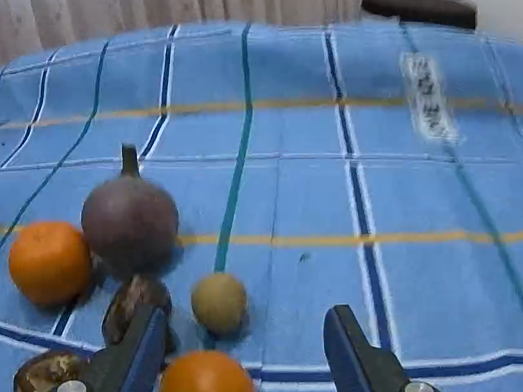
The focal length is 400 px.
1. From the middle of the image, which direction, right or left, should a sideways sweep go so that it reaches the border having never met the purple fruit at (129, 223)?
right
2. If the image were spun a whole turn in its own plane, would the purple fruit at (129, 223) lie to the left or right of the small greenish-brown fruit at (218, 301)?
left
